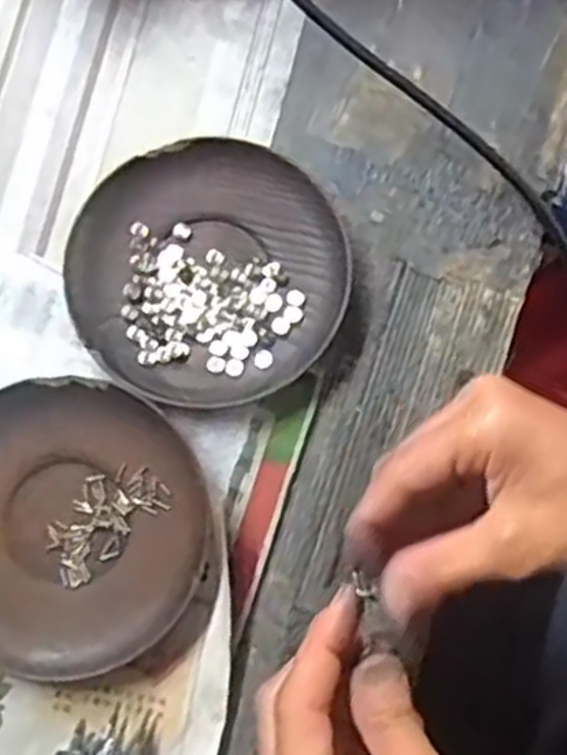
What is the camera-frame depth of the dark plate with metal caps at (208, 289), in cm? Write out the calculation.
Edges: (62, 273), (352, 273)
Real size across the line of sight ≈ 12.4 cm
Size in pixels = 352 - 62 = 290 px
Focal length ≈ 890 px
Distance = focal length × real size / size in pixels = 890 × 12.4 / 290 = 38.1 cm
